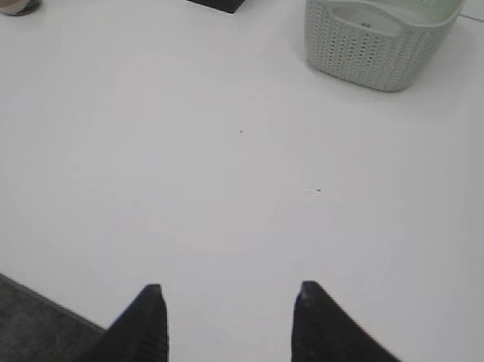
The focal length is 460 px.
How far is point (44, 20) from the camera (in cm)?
57.6
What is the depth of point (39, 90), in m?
0.496
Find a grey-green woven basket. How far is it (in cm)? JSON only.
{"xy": [378, 36], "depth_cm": 45.1}
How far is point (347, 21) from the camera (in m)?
0.458
